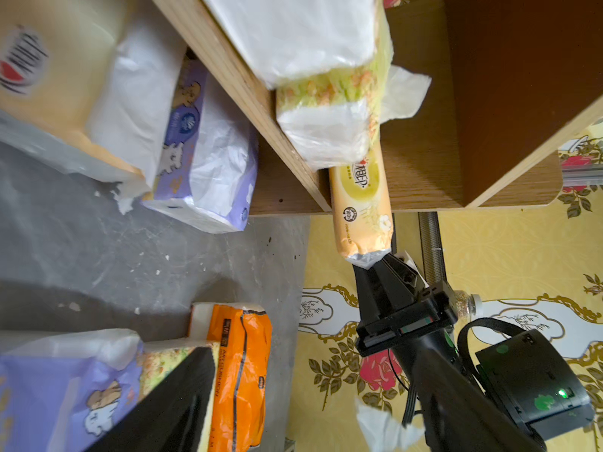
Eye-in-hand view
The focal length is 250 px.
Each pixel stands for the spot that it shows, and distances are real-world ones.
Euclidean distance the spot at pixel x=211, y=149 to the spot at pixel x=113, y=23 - 3.4 inches
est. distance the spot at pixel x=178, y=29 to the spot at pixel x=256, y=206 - 10.0 inches
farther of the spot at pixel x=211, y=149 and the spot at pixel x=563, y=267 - the spot at pixel x=563, y=267
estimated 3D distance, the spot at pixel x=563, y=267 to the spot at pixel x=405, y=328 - 30.3 inches
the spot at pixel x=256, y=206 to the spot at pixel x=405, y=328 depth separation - 3.9 inches
